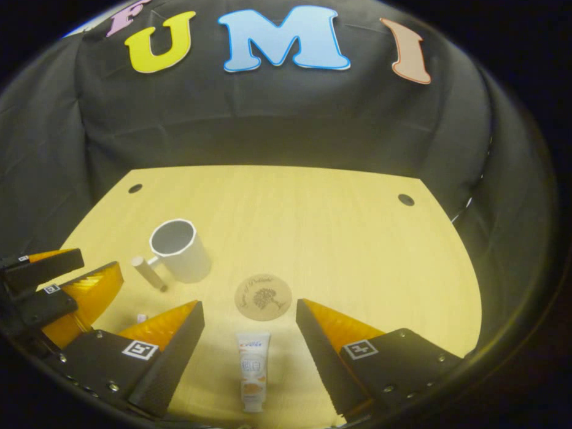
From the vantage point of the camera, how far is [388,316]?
0.23m

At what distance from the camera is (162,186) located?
1.589 feet

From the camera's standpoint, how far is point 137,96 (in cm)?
43.8

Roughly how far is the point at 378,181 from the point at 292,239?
35.9 centimetres

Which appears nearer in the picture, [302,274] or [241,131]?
[302,274]

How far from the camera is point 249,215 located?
396 millimetres

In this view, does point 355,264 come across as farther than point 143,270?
Yes

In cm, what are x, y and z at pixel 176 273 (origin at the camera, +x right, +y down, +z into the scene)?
(-15.3, 9.6, 23.7)

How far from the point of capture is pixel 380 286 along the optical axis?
0.28 m

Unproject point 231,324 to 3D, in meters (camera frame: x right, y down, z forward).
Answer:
(-0.068, 0.172, 0.224)

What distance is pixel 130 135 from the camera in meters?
0.55

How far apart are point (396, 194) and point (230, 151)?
20.73 inches

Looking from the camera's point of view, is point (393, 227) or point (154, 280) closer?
point (154, 280)

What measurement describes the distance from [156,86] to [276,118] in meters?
0.45

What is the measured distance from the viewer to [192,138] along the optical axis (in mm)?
571

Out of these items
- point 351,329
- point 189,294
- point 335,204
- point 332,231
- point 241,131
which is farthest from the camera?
point 241,131

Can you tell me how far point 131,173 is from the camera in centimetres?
55.7

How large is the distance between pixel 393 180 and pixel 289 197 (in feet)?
1.16

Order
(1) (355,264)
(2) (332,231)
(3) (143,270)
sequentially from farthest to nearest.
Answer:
(2) (332,231) > (1) (355,264) > (3) (143,270)

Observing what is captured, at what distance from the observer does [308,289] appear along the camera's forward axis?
0.902ft

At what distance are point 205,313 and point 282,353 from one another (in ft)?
0.41

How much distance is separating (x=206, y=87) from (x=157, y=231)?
20.58 inches

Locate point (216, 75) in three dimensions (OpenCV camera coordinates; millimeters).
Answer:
(-183, -479, 423)
